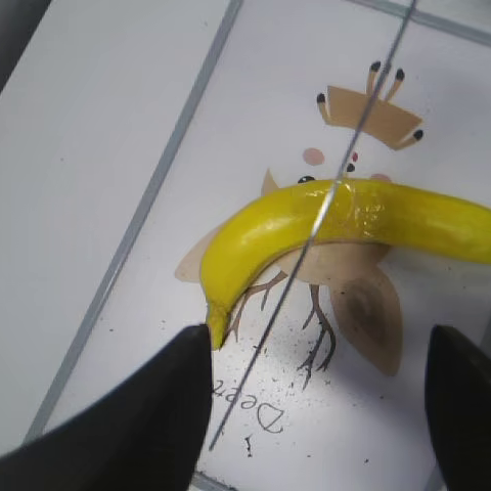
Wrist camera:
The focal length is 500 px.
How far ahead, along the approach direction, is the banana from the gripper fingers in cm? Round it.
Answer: Approximately 15 cm
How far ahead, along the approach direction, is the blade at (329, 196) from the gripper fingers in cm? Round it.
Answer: Approximately 15 cm
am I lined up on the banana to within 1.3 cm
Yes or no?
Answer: No
